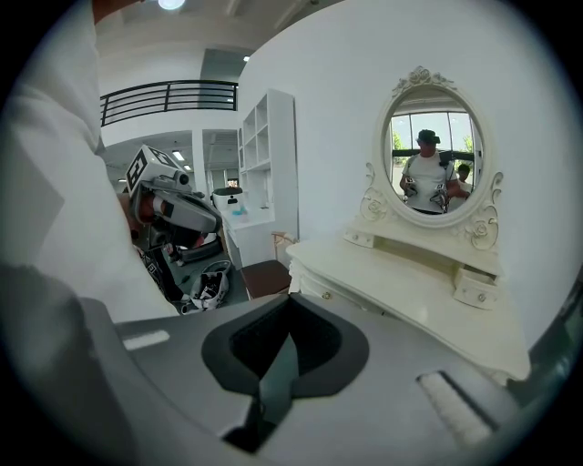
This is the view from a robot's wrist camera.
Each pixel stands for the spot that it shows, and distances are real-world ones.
<question>distance between pixel (240,298) and pixel (401,180)? A rough figure will do.</question>
<answer>161 cm.</answer>
<question>Locate any vanity and estimate the distance from the camera (centimeters).</question>
<answer>(410,283), 36 cm</answer>
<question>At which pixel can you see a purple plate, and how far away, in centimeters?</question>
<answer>Not in view.</answer>
